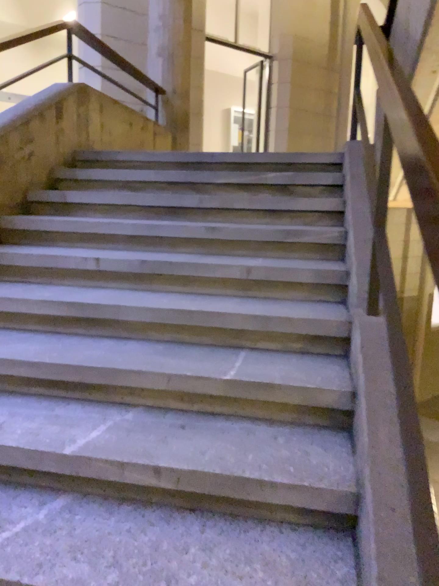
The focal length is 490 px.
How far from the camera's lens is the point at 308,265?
7.42 ft

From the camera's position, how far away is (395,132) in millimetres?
1181

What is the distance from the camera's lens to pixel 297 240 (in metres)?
2.54

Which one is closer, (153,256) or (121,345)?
(121,345)

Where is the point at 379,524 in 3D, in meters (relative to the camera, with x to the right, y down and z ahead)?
(0.38, 0.56, 1.16)

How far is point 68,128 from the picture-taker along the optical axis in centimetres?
359

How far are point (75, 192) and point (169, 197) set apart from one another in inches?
23.4

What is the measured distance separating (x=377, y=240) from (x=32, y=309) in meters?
1.44

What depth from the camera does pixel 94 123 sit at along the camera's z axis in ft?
13.1

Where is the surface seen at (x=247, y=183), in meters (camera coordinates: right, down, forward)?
(0.18, -0.64, 3.04)

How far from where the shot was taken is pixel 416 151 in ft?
3.35

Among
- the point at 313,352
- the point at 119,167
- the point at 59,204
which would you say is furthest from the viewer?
the point at 119,167

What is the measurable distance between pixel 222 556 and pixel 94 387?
82 centimetres

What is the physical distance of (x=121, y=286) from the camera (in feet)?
7.54

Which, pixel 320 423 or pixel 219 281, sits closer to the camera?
pixel 320 423

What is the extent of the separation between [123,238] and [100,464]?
5.00ft

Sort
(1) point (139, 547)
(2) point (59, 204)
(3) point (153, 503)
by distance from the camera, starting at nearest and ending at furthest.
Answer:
(1) point (139, 547), (3) point (153, 503), (2) point (59, 204)

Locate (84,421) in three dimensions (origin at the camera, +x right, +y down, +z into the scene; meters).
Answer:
(-0.44, 0.44, 1.61)

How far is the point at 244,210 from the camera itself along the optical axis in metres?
2.86

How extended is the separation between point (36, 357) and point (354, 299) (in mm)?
1212

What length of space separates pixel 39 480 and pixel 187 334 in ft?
2.57

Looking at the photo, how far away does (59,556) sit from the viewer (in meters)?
1.22

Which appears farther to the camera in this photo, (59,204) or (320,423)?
(59,204)
